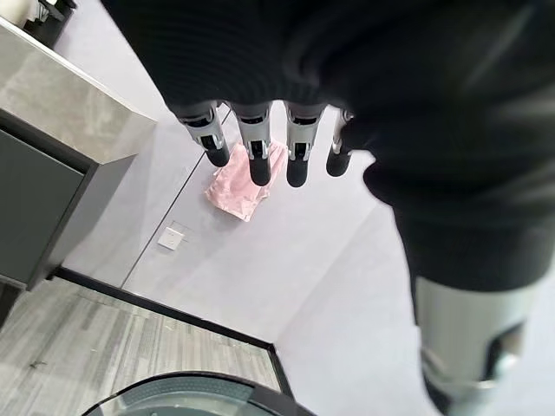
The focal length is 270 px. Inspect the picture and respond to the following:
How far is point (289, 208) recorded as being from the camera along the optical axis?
1.099m

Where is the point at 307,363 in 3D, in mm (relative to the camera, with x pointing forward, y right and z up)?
(1089, 103, -552)

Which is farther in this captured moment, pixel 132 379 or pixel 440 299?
pixel 132 379

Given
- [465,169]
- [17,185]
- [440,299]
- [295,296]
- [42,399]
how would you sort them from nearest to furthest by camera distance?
[465,169] → [440,299] → [17,185] → [42,399] → [295,296]

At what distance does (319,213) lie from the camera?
3.764ft

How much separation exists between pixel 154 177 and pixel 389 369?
992mm

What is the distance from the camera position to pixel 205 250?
1.044 metres

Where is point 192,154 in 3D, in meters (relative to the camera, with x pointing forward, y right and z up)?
(0.941, -0.311, 0.248)

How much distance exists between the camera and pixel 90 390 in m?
0.715

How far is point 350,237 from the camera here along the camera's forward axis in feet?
4.027

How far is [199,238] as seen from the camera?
102.6 cm

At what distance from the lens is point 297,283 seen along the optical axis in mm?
1208

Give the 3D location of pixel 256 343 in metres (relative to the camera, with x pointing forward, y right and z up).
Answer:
(1.235, -0.116, -0.535)

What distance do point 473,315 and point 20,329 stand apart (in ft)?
3.380

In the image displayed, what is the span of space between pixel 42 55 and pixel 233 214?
63.4cm

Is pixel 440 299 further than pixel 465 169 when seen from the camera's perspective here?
Yes

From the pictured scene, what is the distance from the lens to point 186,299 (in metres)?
1.075

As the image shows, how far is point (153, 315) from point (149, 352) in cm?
17.9

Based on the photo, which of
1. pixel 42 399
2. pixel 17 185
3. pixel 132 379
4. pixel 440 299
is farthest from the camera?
pixel 132 379

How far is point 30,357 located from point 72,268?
315 mm

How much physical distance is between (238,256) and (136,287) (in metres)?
0.386

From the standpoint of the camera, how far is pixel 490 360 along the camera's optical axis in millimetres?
75

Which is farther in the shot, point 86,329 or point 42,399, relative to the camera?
point 86,329
